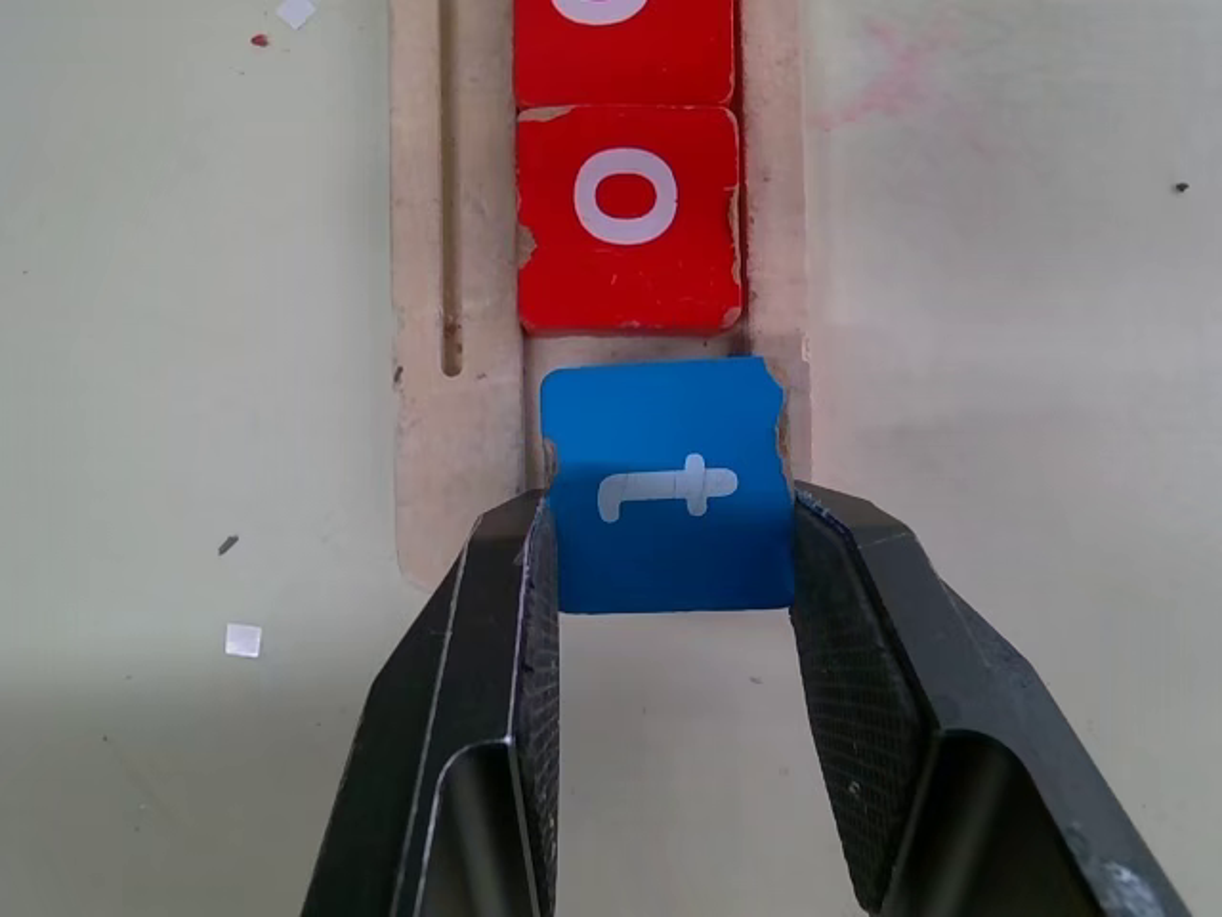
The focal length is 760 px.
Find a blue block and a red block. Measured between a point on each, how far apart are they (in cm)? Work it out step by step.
Blue block: pixel (673, 501), depth ~ 9.0 cm
Red block: pixel (625, 190), depth ~ 9.9 cm
Difference in the image plane ~ 4.1 cm
Depth difference = 9.9 - 9.0 = 0.9 cm
Straight-line distance = sqrt(difference in the image plane**2 + depth difference**2) = sqrt(4.1**2 + 0.9**2) = 4.2 cm
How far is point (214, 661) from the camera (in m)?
0.108
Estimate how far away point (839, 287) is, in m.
0.107
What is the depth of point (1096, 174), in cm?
10.9
